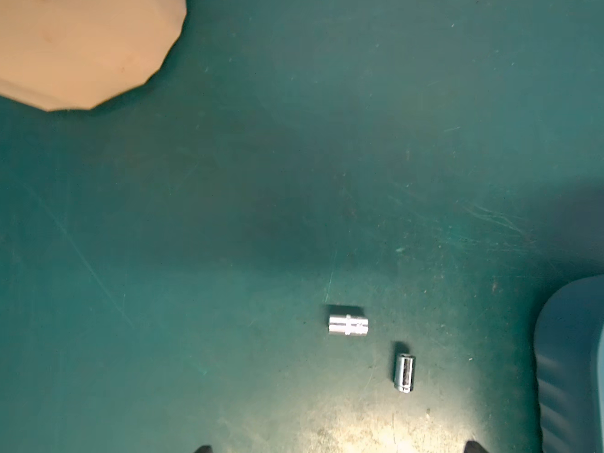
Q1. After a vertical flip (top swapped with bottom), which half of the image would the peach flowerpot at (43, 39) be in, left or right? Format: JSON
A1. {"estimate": "left"}

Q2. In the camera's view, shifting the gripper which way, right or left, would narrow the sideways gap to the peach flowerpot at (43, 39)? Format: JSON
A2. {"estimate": "left"}

